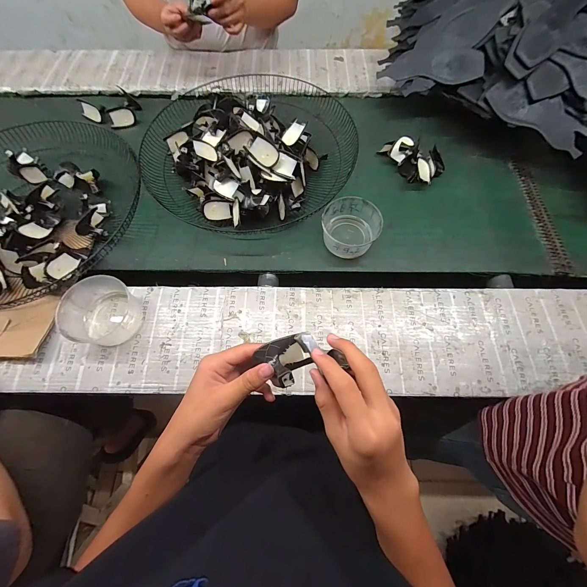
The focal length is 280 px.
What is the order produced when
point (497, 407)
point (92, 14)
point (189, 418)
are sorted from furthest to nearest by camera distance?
1. point (92, 14)
2. point (497, 407)
3. point (189, 418)

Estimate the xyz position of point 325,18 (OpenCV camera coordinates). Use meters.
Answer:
(0.161, -1.370, 1.407)

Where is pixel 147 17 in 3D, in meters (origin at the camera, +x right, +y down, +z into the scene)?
(-0.435, -0.822, 0.842)

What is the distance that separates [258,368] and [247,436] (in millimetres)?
223

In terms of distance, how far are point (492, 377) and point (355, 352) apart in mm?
371

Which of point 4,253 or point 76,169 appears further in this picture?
point 76,169

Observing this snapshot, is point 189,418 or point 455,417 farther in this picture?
point 455,417

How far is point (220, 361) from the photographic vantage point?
0.31m

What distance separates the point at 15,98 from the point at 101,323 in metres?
0.82

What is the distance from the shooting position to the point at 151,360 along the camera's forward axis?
1.632 feet

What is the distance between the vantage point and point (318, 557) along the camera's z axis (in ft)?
0.80

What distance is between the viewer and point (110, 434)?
870mm

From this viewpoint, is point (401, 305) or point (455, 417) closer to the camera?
point (401, 305)

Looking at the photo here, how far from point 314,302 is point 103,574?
421 mm

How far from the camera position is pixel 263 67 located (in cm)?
83.6

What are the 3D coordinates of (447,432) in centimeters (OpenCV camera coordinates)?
(34.4, 31.0, 63.1)

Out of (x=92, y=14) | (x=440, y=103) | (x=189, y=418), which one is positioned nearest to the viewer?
(x=189, y=418)

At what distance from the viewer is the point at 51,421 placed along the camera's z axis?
1.747 ft

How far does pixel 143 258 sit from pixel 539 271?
841 millimetres

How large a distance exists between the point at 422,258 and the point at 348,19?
1.56m

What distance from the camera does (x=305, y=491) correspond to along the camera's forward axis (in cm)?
31.9

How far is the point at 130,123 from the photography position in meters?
0.76

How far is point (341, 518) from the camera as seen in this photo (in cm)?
30.6
